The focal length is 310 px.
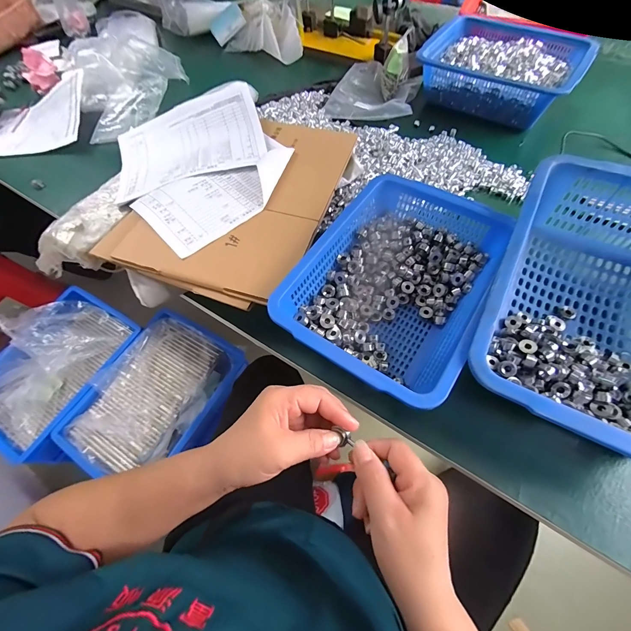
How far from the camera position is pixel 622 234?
443 millimetres

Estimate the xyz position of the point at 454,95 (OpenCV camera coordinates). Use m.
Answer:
(0.303, -0.478, 0.671)

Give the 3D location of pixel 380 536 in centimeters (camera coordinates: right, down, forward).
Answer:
(4.8, 16.3, 22.7)

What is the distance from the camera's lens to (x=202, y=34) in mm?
938

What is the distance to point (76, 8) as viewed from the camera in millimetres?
940

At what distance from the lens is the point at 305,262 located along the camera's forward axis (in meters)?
0.410

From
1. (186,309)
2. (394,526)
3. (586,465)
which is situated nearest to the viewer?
(394,526)

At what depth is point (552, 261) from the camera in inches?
18.89

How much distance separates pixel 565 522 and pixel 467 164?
586 mm

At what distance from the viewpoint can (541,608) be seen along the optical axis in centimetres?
102.5

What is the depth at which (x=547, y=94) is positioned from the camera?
58.2cm

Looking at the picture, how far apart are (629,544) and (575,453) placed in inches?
3.47

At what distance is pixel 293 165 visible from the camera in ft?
1.835

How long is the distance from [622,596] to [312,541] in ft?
3.908

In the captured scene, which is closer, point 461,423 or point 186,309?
point 461,423

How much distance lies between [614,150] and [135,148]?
967mm

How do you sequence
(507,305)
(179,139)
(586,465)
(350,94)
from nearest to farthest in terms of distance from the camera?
(586,465) → (507,305) → (179,139) → (350,94)

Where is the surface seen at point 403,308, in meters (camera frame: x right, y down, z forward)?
(0.135, -0.010, 0.470)

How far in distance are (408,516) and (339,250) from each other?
0.339m

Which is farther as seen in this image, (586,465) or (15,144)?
(15,144)

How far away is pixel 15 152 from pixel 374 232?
878 mm

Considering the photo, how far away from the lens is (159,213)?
0.497m
